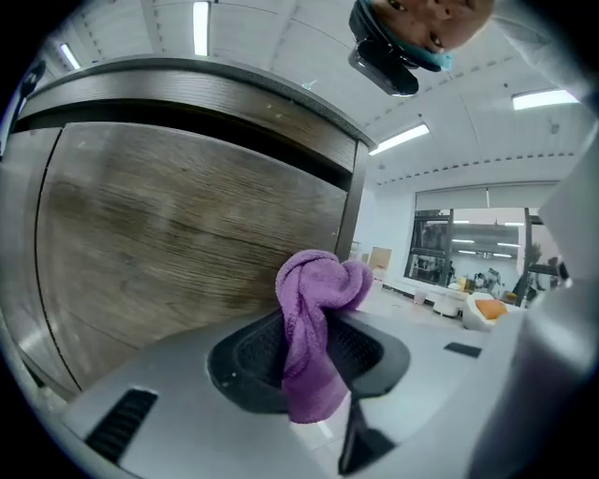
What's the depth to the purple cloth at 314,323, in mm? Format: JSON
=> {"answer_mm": 82}
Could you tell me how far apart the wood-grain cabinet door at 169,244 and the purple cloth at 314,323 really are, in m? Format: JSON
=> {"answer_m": 0.118}
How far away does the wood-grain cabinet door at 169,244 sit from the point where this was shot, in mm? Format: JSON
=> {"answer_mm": 83}
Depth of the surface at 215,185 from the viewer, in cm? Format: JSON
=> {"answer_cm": 9.5}
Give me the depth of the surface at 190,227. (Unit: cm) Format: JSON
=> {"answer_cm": 9.0}
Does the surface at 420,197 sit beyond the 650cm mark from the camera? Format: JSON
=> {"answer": false}
